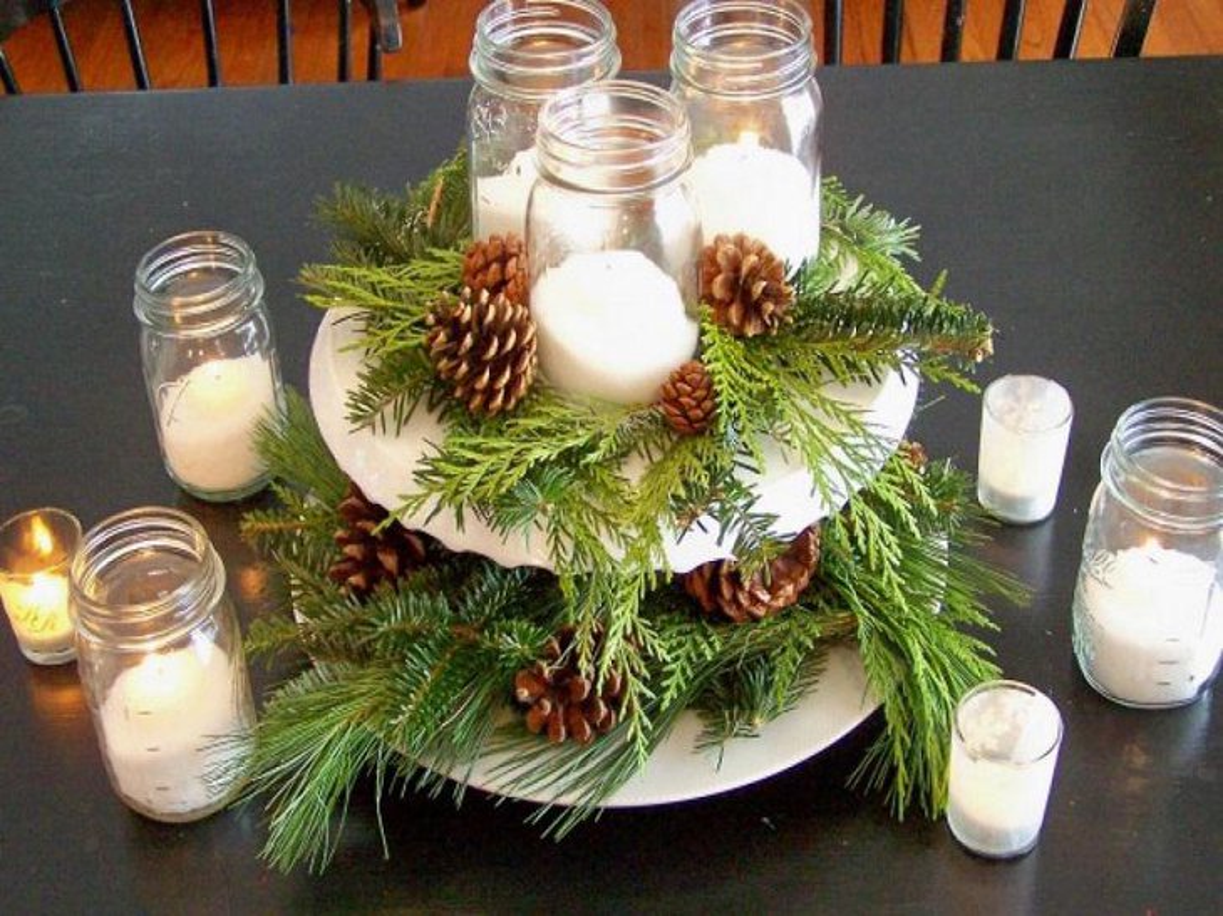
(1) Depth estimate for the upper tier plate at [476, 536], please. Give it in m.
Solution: 1.265 m
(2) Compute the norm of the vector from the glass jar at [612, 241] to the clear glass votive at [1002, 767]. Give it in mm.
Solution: 312 mm
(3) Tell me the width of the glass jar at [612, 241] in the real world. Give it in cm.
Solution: 8.0 cm
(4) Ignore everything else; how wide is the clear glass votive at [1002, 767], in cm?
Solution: 4.9 cm
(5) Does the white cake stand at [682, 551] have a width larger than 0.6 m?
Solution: no
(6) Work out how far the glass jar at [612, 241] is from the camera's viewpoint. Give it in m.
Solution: 1.262 m
